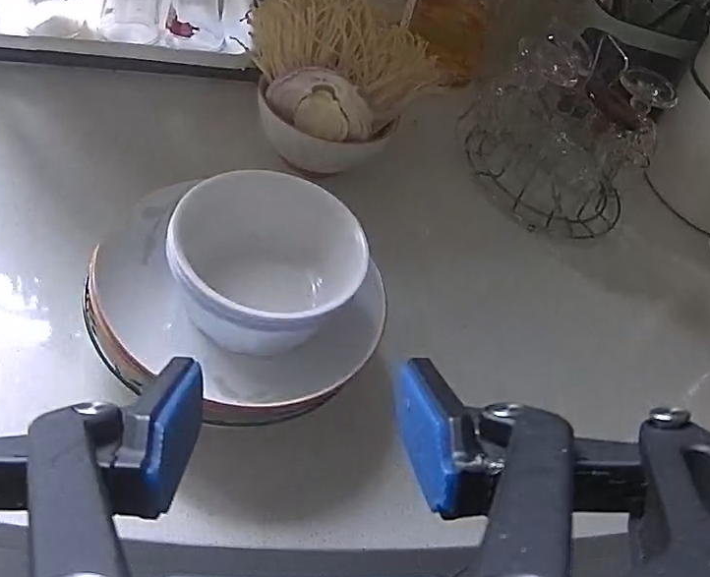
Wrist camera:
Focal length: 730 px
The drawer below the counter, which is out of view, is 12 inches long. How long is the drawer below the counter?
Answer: The drawer below the counter is 12 inches long.
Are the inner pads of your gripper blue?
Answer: Yes, they're blue.
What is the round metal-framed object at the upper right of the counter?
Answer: A wire rack holding clear glassware
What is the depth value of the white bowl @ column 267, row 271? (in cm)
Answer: About 49.7 centimetres.
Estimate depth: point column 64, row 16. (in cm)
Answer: About 64.4 centimetres.
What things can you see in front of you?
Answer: Bowls, stacked plates, garlic, dry noodle-like strands, a wire rack with glassware, a counter
